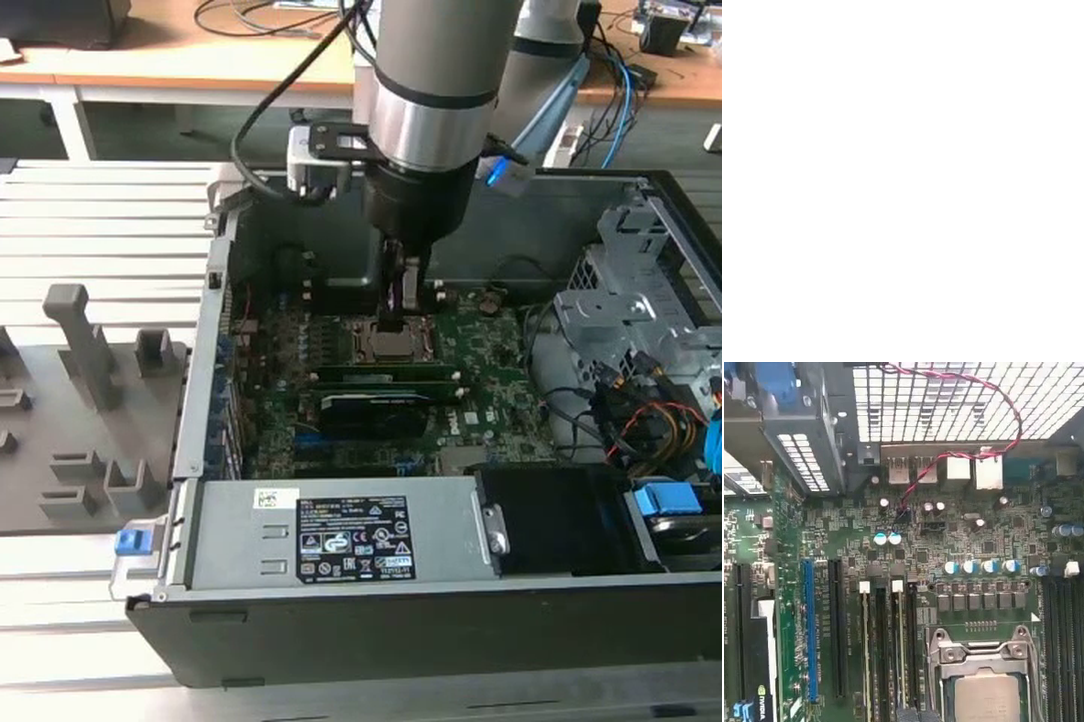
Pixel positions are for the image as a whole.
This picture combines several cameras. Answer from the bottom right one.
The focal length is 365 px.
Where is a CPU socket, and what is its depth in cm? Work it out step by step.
Location: (981, 703)
Edge pixels: (928, 696), (1040, 687)
Span in pixels = √((1040 - 928)² + (696 - 687)²) = 112 px
Physical span ≈ 7.5 cm
Distance from the camera = focal length · physical span / span in pixels = 365 · 7.5 / 112 = 24.4 cm
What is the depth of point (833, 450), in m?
0.175
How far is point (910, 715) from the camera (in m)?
0.145
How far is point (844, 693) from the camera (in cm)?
23.6
